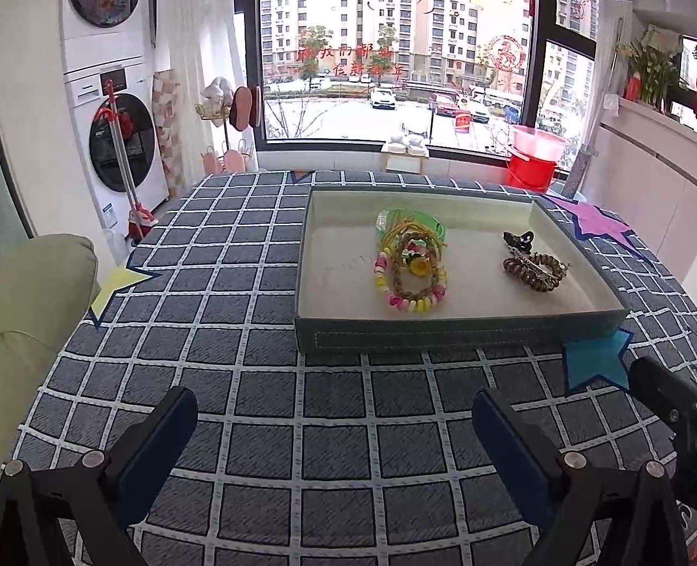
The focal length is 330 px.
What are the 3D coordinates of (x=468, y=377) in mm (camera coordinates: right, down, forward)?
(82, 64, 209)

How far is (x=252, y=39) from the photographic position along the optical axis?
1.522 metres

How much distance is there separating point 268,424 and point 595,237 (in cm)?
48.4

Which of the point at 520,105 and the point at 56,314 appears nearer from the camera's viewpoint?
the point at 56,314

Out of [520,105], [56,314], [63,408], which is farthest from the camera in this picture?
[520,105]

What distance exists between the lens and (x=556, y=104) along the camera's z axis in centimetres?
163.4

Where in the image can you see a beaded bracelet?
[410, 287]

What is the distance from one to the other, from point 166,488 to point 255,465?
0.181 feet

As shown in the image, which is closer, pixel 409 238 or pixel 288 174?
pixel 409 238

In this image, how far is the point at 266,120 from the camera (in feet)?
6.320

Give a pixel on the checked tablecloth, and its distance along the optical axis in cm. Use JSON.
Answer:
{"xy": [277, 442], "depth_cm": 17.0}

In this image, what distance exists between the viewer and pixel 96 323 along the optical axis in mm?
232

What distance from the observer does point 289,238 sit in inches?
13.32

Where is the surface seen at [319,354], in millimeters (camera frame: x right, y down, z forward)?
(-20, 49, 222)

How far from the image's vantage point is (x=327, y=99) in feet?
6.056

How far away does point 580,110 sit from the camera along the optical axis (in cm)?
161.0

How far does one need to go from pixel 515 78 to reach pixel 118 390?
2351 mm

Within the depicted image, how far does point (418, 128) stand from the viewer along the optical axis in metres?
1.922

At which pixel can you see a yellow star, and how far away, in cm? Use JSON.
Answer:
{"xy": [122, 284], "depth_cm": 27.4}

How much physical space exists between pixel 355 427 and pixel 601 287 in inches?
10.80
